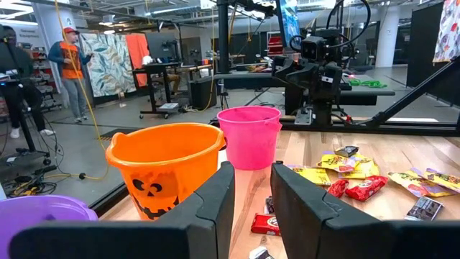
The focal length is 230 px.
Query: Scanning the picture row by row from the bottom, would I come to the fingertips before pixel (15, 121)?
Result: Yes.
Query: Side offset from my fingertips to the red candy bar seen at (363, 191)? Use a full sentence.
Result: For the fingers to line up with the red candy bar seen at (363, 191), the hand should shift 209 mm right.
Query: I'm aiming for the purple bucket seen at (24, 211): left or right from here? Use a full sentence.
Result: Aligning the TCP with the purple bucket requires a shift to the left.
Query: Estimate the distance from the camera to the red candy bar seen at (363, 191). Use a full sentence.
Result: The distance from the camera to the red candy bar seen at (363, 191) comes out to 388 mm.
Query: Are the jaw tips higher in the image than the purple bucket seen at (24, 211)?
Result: Yes.
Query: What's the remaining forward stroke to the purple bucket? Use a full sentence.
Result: The along-axis distance from the fingertips to the purple bucket works out to 75 mm.
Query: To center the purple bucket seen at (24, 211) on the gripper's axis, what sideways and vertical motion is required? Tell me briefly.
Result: Go 199 mm left and 84 mm down.
